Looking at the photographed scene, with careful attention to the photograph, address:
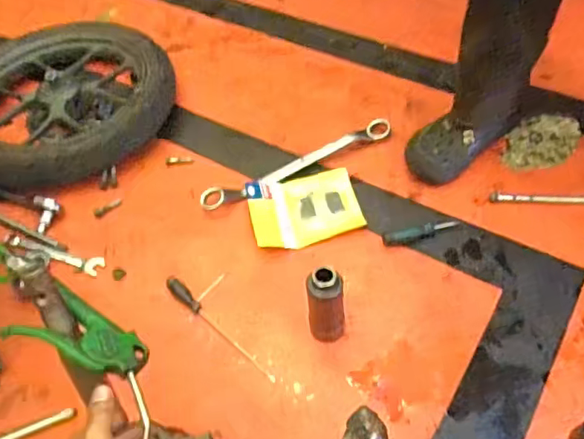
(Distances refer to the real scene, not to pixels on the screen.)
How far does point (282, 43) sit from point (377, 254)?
68.7 cm

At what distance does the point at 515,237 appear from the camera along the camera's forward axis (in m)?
0.95

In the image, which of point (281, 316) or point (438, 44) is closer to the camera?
point (281, 316)

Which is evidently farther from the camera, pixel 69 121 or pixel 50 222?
pixel 69 121

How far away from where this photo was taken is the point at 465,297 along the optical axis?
85.6cm

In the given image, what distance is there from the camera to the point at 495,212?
38.22 inches

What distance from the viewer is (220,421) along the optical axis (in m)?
0.76

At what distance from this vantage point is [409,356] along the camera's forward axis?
0.80 metres

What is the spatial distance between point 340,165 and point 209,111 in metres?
0.39

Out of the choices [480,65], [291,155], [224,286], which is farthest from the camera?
[291,155]

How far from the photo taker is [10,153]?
3.664ft

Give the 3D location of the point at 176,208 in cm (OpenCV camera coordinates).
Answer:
(-21.9, -2.0, 101.8)

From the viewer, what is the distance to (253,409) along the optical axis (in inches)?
30.40

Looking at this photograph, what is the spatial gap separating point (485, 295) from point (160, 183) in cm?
63.1

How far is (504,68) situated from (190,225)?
0.64 meters

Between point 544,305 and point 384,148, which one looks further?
point 384,148

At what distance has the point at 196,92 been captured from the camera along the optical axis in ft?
4.30

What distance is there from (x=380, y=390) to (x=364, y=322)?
10.9cm

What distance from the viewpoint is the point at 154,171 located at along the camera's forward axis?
1083mm

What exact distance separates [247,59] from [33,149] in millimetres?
546

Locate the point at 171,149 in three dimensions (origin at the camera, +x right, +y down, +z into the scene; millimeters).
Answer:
(-248, -143, 1107)

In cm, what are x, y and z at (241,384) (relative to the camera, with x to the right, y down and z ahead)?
(-7.4, 24.4, 79.8)

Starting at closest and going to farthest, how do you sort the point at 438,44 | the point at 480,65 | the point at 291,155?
the point at 480,65 < the point at 291,155 < the point at 438,44
